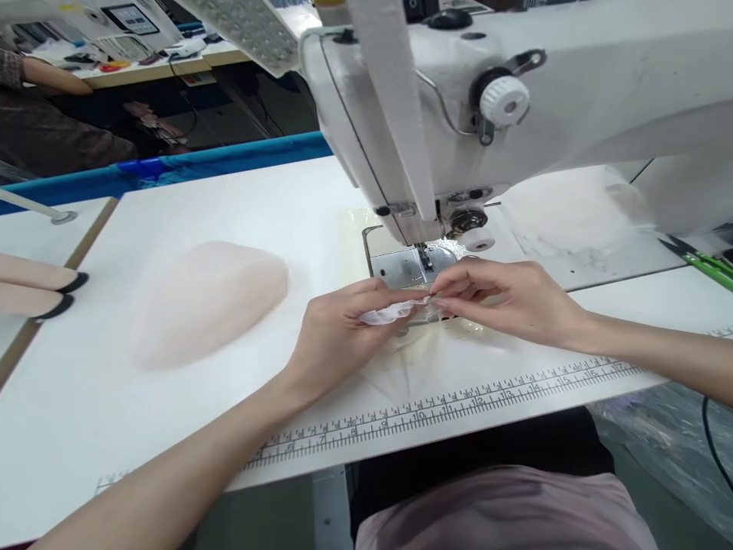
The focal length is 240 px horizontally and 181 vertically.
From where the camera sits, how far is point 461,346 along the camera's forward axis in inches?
8.39

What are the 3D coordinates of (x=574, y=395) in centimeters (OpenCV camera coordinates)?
(16.7, 13.3, 16.0)

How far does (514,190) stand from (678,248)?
21.1 centimetres

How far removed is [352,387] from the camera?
0.761 ft

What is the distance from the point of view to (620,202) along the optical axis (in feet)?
0.729

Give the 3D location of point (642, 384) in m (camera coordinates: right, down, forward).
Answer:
(0.223, 0.121, 0.145)

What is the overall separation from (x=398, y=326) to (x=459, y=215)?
11.7 centimetres

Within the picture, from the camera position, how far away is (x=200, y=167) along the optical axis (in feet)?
2.055

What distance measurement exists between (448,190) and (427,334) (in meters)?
0.172

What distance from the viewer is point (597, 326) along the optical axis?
0.130 metres

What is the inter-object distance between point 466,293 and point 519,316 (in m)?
0.056

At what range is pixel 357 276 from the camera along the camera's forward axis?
0.982 feet

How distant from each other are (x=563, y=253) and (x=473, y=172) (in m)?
0.199

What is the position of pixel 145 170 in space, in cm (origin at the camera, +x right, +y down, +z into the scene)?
(-39.9, -26.3, 61.2)

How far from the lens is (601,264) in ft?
0.671

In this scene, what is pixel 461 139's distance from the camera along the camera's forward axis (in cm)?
10.0

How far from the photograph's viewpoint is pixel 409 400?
8.18 inches
